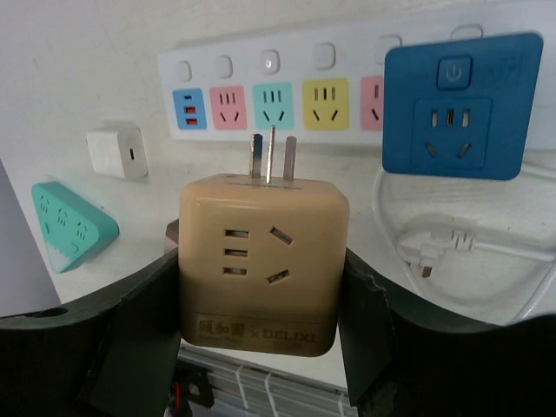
hey which is further back, the white power strip located at (347, 51) or the blue cube adapter located at (452, 109)

white power strip

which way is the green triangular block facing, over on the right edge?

It's on the left side, not the right.

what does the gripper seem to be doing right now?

It's holding a socket adapter with its prongs facing away, probably to plug it into a power strip.

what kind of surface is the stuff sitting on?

A plain, off-white flat surface, likely a tabletop.

